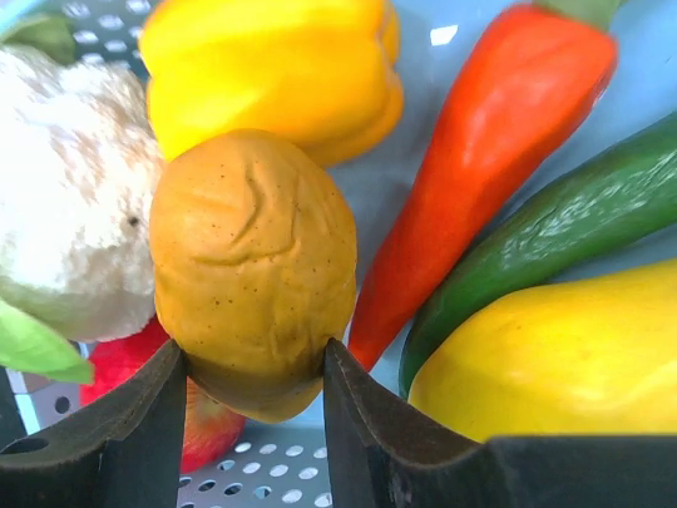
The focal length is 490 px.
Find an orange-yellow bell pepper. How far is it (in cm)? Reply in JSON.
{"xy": [291, 60], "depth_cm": 14.4}
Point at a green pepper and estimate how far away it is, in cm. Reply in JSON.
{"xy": [617, 198], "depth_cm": 14.2}
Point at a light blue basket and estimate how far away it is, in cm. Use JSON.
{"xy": [257, 506], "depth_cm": 19.3}
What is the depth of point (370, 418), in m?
0.087
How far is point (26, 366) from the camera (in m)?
0.143
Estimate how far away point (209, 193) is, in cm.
11.7
